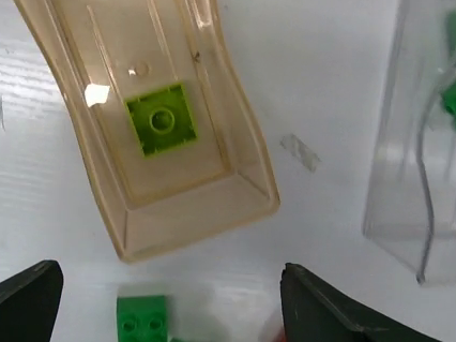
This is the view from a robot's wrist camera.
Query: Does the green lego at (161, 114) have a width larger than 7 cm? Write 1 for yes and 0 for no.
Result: 0
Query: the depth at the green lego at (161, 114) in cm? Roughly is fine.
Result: ~22 cm
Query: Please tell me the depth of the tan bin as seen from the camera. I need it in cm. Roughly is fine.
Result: ~23 cm
